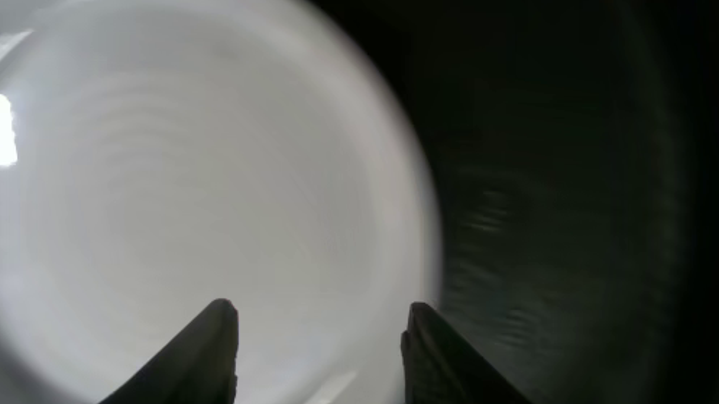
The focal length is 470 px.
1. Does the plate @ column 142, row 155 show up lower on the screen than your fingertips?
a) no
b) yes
a
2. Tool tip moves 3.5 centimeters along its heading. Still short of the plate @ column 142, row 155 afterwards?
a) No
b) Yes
b
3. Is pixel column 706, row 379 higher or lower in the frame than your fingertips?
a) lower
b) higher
a
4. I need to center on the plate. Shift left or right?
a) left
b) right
a
